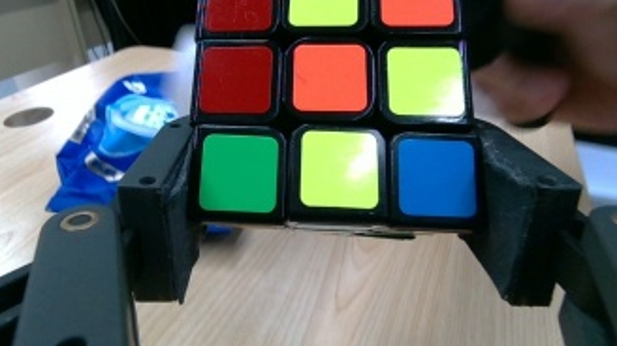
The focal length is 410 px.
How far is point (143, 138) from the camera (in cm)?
28.6
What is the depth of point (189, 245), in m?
0.085
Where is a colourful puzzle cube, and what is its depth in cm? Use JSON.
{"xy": [333, 89], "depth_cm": 8.8}
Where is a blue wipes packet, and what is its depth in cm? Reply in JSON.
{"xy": [115, 141], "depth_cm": 28.8}
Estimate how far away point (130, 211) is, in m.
0.072
